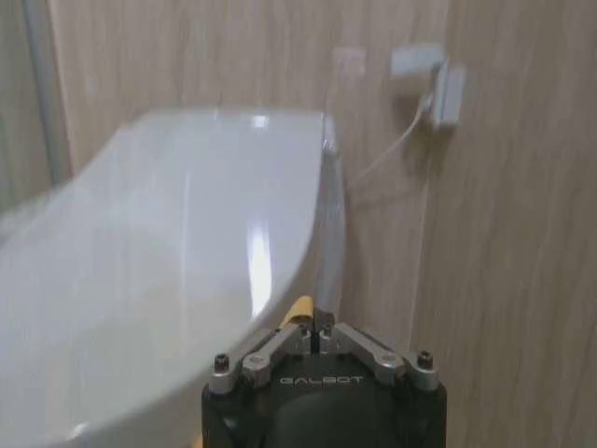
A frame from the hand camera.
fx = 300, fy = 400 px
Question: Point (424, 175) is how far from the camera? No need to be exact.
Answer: approximately 72 centimeters

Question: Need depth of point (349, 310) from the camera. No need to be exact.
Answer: approximately 79 centimeters

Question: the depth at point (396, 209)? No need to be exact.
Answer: approximately 74 centimeters

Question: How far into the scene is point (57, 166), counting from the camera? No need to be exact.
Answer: approximately 83 centimeters

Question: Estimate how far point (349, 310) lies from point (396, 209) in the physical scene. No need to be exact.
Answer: approximately 23 centimeters

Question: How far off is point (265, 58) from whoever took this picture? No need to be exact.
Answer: approximately 73 centimeters

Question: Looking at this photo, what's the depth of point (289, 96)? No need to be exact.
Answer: approximately 74 centimeters

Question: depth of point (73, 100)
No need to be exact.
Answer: approximately 80 centimeters

